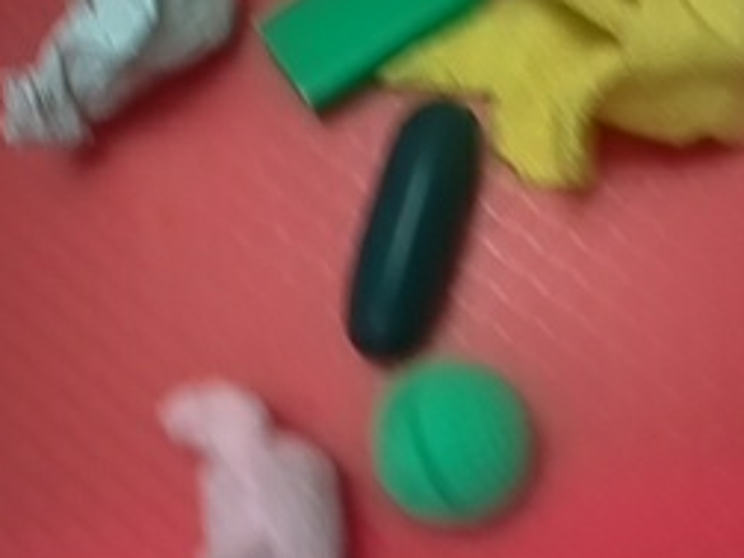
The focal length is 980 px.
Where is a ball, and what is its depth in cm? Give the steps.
Position in the image: (453, 441)
Endpoints: (451, 361), (451, 524)
Size in the image = 524 - 361 = 163 px
True size: about 4.1 cm
Depth = focal length * true size / size in the image = 980 * 4.1 / 163 = 24.7 cm
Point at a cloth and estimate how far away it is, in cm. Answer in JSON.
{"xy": [642, 19], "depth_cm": 22.7}
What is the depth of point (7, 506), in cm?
27.8
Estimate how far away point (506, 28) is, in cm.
27.7
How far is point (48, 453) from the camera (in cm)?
27.9
